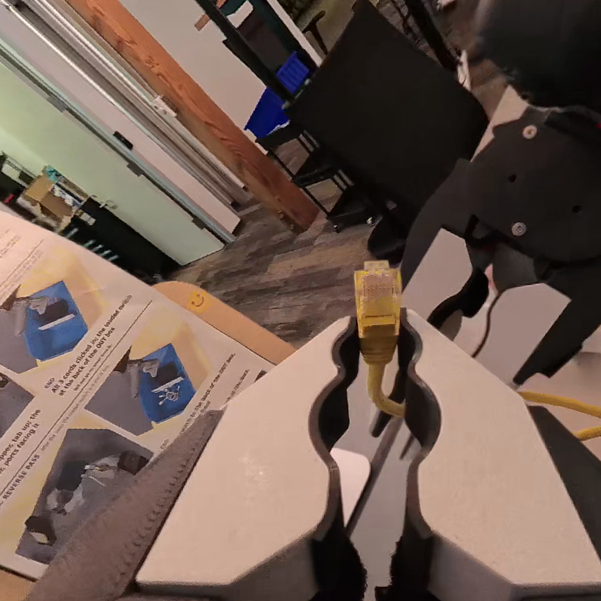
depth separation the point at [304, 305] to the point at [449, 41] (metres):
1.0
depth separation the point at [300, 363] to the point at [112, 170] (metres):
4.4
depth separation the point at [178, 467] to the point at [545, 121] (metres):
0.1
